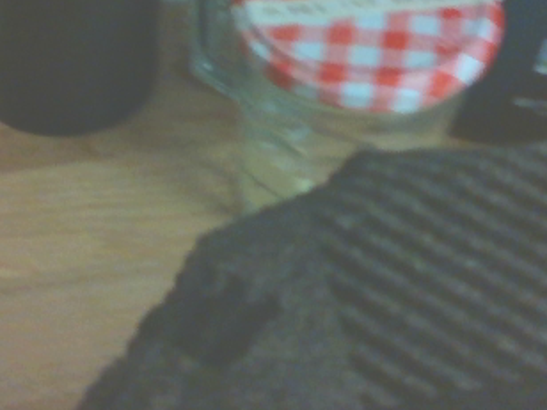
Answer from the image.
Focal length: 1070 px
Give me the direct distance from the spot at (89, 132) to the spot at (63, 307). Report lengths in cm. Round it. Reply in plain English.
The spot at (89, 132) and the spot at (63, 307) are 9 cm apart.
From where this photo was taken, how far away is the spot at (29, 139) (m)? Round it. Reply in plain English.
From the viewpoint of this photo, the spot at (29, 139) is 0.45 m away.
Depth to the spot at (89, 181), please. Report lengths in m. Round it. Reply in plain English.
The spot at (89, 181) is at a depth of 0.44 m.
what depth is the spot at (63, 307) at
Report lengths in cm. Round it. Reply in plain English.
The camera sees the spot at (63, 307) at a depth of 39 cm.
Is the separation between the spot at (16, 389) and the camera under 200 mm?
No
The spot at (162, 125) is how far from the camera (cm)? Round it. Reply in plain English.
From the viewpoint of this photo, the spot at (162, 125) is 46 cm away.
